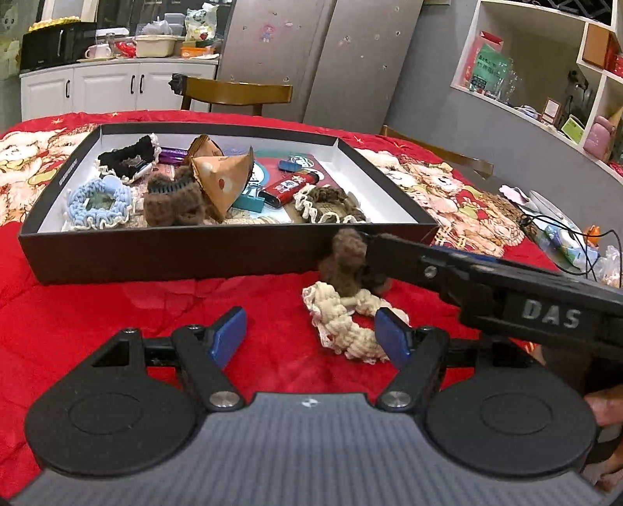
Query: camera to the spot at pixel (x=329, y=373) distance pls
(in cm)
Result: The spot at pixel (x=329, y=373) has a depth from the camera of 14.8 cm.
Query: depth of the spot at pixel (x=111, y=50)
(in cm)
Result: From where the picture was taken, the spot at pixel (x=111, y=50) is about 113.4 cm away.
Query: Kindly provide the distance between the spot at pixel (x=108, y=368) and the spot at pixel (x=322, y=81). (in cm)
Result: Between the spot at pixel (x=108, y=368) and the spot at pixel (x=322, y=81), the distance is 146.3 cm.
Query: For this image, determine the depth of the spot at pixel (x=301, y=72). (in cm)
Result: The spot at pixel (x=301, y=72) lies at roughly 120.6 cm from the camera.
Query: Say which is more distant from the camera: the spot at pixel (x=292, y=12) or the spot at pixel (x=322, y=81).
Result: Between the spot at pixel (x=292, y=12) and the spot at pixel (x=322, y=81), the more distant from the lens is the spot at pixel (x=322, y=81).
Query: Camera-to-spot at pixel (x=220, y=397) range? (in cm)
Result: The spot at pixel (x=220, y=397) appears at a camera distance of 5.9 cm.
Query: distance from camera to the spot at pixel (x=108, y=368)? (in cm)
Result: From the look of it, the spot at pixel (x=108, y=368) is 6.0 cm from the camera.
